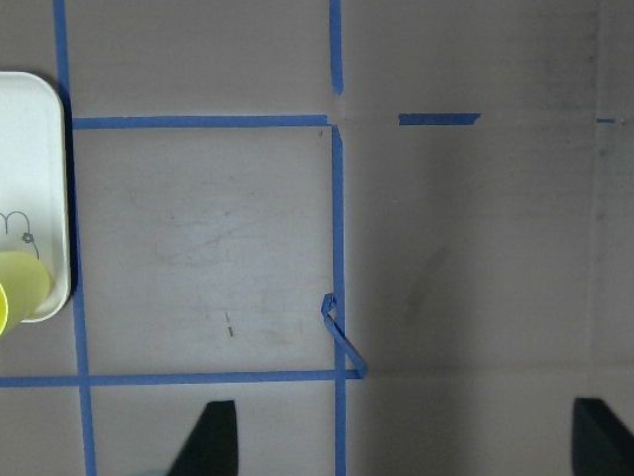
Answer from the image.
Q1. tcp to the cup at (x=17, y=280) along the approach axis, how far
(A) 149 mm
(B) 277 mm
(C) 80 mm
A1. B

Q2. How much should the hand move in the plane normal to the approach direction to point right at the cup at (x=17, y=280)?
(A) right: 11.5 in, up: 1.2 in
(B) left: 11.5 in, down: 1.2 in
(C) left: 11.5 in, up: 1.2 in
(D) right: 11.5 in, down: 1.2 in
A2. B

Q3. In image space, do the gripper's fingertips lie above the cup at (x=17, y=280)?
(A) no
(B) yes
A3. A

